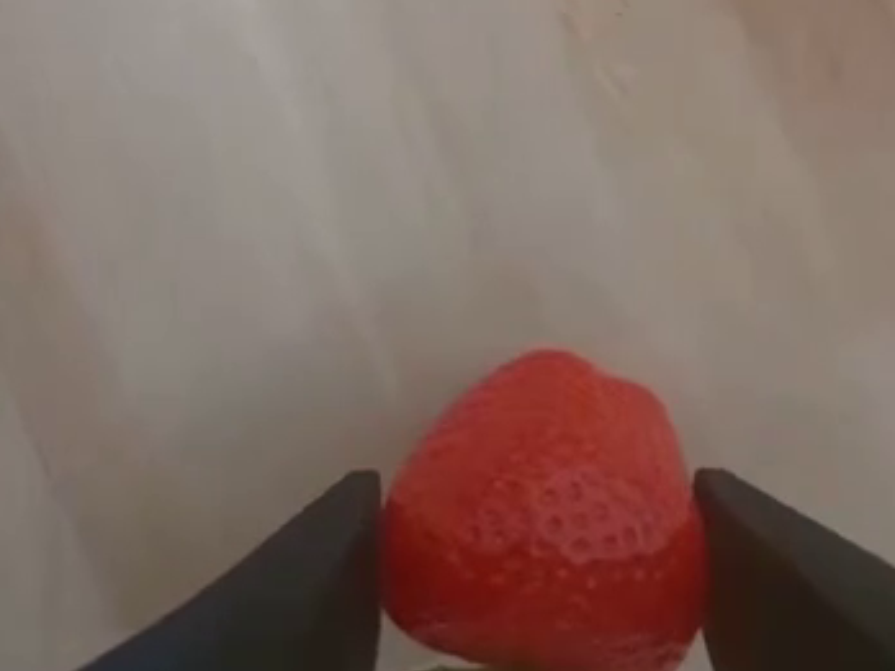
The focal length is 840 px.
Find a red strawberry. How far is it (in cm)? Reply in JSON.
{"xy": [541, 507], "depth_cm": 9.0}
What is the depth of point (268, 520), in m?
0.124
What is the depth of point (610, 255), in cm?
12.2
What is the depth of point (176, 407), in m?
0.124
